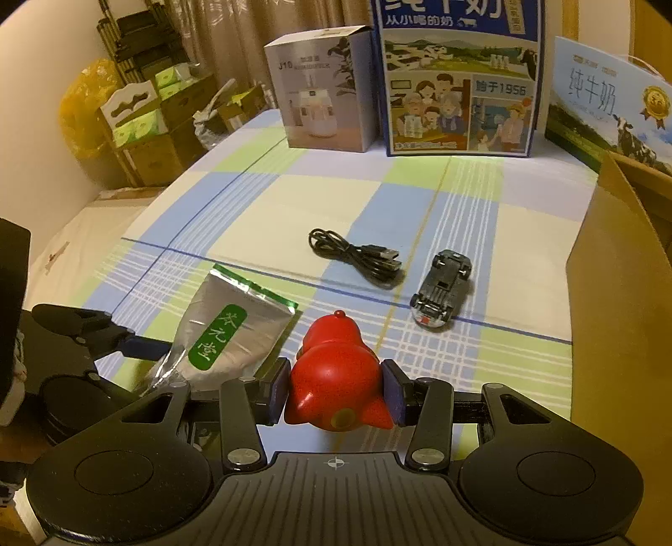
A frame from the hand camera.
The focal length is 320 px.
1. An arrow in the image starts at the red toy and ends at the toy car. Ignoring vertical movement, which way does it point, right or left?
Right.
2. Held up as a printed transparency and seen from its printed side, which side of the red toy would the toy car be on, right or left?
Right.
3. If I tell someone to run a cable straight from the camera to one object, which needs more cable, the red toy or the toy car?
The toy car.
